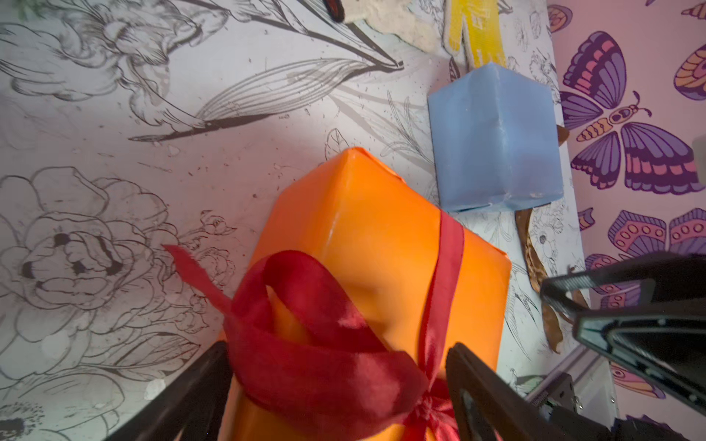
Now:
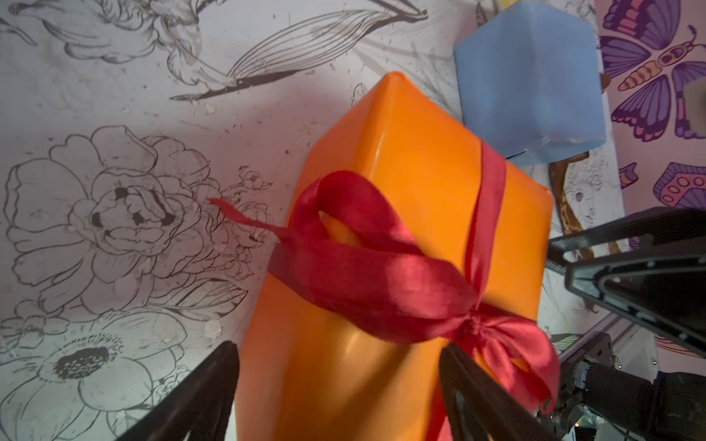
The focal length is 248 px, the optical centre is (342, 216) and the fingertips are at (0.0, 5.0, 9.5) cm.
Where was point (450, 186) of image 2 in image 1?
[407, 263]
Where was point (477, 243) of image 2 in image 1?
[433, 318]
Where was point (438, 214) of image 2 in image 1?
[393, 292]
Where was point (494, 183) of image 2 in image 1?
[451, 255]
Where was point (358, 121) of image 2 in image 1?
[318, 191]
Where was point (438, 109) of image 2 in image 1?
[398, 182]
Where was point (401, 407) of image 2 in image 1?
out of view
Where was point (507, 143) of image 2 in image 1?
[473, 194]
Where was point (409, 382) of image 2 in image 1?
out of view
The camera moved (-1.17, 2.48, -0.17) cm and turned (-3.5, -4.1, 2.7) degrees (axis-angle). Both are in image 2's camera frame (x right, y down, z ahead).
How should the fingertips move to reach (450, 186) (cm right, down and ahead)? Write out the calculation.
Same point in image 1: (407, 263)
Lens distortion: small, but non-square pixels can throw off triangulation
Estimated depth ~ 11.7 cm
Right of the camera ~ 5.2 cm
Down from the camera ~ -1.3 cm
From the fingertips = (right, down, depth) - fingertips = (5.2, -1.3, 11.7) - (0.0, 5.0, 9.5) = (5.2, -6.3, 2.2) cm
If I closed now, would that point be between the fingertips? no
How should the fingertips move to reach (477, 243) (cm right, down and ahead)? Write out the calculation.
Same point in image 1: (433, 318)
Lens distortion: small
With the camera's turn undone = (433, 318) rotated by (3.5, 4.1, -2.7) degrees = (456, 299)
Parallax in y = 299 - 243 = 56 px
Pixels from centre = 299 - 216 = 83 px
Depth = (focal length * move down - pixels from centre * move ahead) / parallax = (248 * 2.48 - 83 * (-0.17)) / 56 = (615.04 - (-14.11)) / 56 = 629.15 / 56 = 11.2 cm
Right of the camera ~ 6.2 cm
Down from the camera ~ 1.1 cm
From the fingertips = (right, down, depth) - fingertips = (6.2, 1.1, 11.2) - (0.0, 5.0, 9.5) = (6.2, -3.9, 1.7) cm
If I closed now, would that point be between the fingertips? no
